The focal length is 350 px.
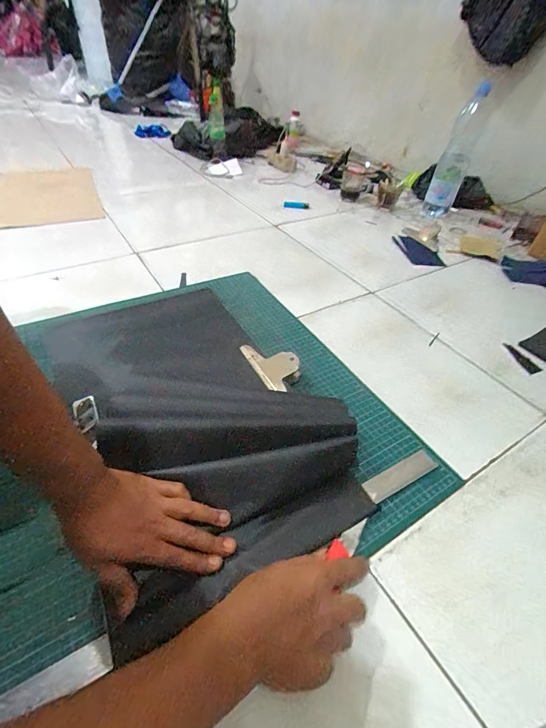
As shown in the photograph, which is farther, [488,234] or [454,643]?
[488,234]

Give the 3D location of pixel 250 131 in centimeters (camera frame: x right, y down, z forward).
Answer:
(-10.4, -106.7, 163.3)

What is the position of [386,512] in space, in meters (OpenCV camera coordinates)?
(0.136, 0.178, 0.425)

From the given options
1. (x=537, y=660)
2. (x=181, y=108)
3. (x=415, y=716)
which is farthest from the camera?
(x=181, y=108)

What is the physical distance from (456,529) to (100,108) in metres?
2.588

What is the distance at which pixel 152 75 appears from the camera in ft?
6.423

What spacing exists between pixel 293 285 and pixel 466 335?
37.2 cm

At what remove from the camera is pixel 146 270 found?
31.13 inches

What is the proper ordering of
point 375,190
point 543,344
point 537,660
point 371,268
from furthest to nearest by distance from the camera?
1. point 375,190
2. point 371,268
3. point 543,344
4. point 537,660

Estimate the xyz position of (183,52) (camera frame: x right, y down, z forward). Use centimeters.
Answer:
(-45.7, -159.7, 182.5)

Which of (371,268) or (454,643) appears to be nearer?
(454,643)

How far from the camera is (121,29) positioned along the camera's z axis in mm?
1945

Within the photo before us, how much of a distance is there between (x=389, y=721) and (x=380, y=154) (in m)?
1.911

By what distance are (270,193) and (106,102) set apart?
1492 millimetres

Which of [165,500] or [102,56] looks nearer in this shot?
[165,500]

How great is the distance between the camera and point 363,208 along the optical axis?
115.1cm

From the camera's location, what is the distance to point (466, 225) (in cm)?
110.2

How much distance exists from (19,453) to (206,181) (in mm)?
1262

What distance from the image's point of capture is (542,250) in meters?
0.971

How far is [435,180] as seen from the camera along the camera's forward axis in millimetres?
1081

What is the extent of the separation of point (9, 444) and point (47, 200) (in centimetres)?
121.0

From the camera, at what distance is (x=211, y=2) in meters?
1.668

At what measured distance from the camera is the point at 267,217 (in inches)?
42.61
